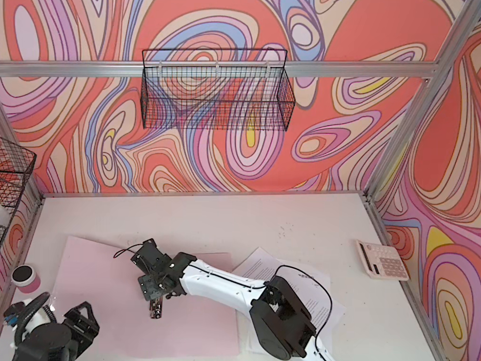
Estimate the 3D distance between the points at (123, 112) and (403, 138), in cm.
87.2
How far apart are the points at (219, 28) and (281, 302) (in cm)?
68.6
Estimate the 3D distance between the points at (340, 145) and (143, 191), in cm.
69.0
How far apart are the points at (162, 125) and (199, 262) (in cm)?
54.1
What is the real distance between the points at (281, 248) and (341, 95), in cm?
48.2
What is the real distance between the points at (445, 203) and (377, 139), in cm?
31.3
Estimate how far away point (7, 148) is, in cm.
85.5
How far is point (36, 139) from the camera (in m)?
1.106
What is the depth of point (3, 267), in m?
1.053
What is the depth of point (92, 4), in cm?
83.2
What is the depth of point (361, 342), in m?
0.895
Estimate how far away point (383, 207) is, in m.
1.227
